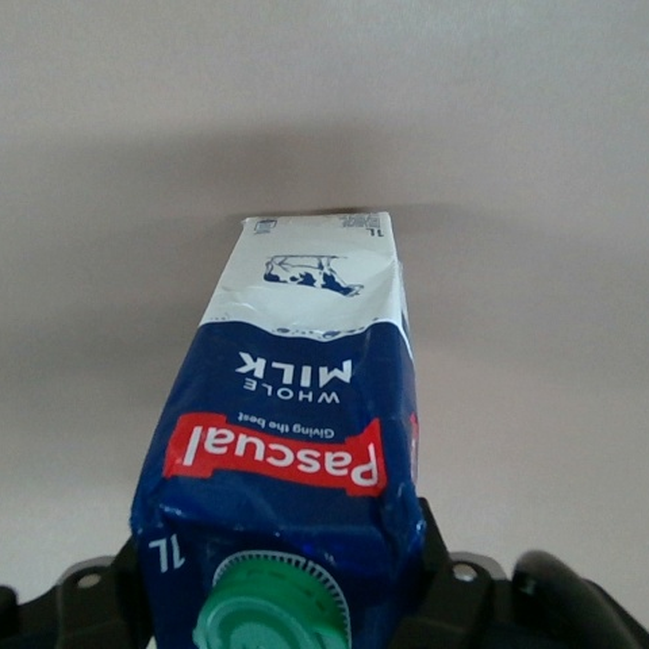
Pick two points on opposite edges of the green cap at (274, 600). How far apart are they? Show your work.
True size ~ 2.9 cm
Edge pixels: (206, 600), (344, 600)
Size in pixels = 344 - 206 = 138 px
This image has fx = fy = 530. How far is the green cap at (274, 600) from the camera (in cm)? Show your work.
Depth = focal length * true size / size in pixels = 530 * 2.9 / 138 = 11.1 cm
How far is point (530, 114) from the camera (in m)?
0.277
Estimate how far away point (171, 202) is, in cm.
31.0
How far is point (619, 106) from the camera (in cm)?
27.2
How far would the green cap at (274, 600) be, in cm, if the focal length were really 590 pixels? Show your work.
Depth = focal length * true size / size in pixels = 590 * 2.9 / 138 = 12.4 cm
